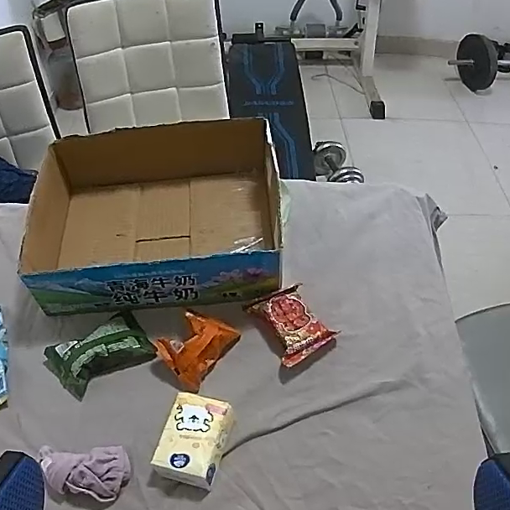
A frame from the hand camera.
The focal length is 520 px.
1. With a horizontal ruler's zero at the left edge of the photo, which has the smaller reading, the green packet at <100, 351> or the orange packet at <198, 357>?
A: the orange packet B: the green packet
B
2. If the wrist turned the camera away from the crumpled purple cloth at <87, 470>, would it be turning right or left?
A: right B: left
A
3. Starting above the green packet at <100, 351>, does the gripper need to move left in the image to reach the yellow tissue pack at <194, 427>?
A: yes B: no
B
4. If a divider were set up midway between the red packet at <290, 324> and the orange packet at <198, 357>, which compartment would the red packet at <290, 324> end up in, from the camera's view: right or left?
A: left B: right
B
